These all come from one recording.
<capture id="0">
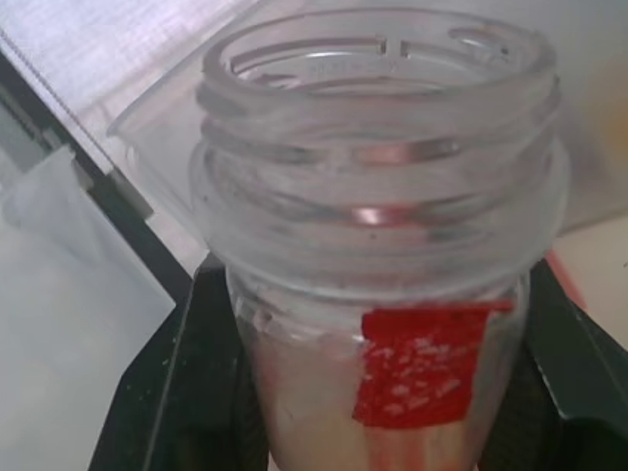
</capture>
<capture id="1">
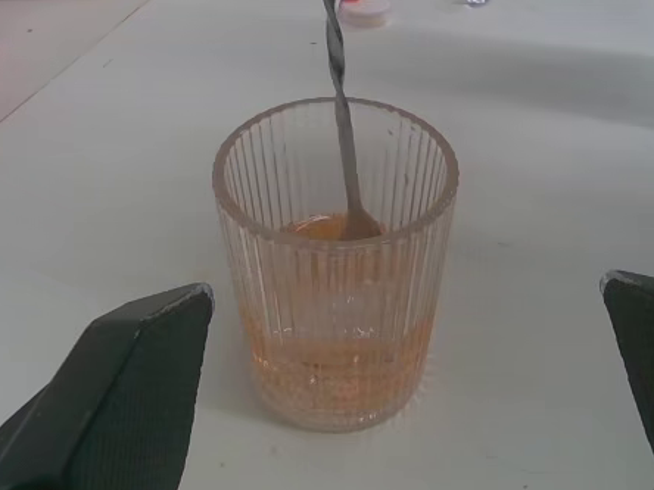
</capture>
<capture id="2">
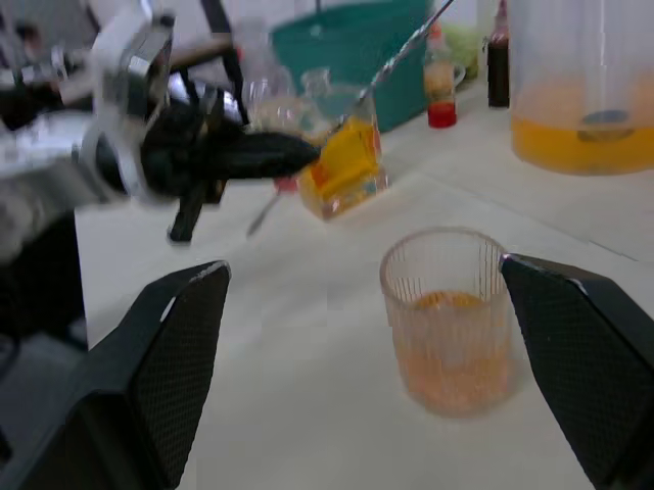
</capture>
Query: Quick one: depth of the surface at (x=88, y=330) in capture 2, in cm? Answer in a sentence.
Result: From the lens, the surface at (x=88, y=330) in capture 2 is about 37.0 cm away.
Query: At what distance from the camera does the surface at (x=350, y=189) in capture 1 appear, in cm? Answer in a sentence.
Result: The z-distance from the camera to the surface at (x=350, y=189) in capture 1 is 20.5 cm.
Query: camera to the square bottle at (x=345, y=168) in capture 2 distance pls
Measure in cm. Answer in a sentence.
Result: The square bottle at (x=345, y=168) in capture 2 is at a depth of 42.3 cm.
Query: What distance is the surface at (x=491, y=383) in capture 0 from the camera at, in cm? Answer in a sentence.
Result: In camera coordinates, the surface at (x=491, y=383) in capture 0 has a depth of 6.3 cm.
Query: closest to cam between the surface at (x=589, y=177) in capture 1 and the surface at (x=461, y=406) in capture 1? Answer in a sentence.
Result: Weighing the surface at (x=589, y=177) in capture 1 against the surface at (x=461, y=406) in capture 1 for camera distance, the nearer is the surface at (x=461, y=406) in capture 1.
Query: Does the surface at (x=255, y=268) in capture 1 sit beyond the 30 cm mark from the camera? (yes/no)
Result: No
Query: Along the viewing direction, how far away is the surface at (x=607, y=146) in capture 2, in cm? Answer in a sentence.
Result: The distance between the camera and the surface at (x=607, y=146) in capture 2 comes out to 37.5 cm.
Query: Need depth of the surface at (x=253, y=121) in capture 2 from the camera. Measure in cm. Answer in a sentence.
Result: Seen from the camera, the surface at (x=253, y=121) in capture 2 lies at a depth of 45.7 cm.
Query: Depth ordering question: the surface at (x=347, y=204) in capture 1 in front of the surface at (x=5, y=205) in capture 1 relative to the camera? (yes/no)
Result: Yes
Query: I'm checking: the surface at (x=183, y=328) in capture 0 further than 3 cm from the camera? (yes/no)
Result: Yes
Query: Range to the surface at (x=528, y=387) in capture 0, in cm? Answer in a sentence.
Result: Looking through the camera, the surface at (x=528, y=387) in capture 0 is about 6.4 cm away.
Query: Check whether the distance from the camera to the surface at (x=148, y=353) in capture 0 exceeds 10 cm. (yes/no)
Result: No
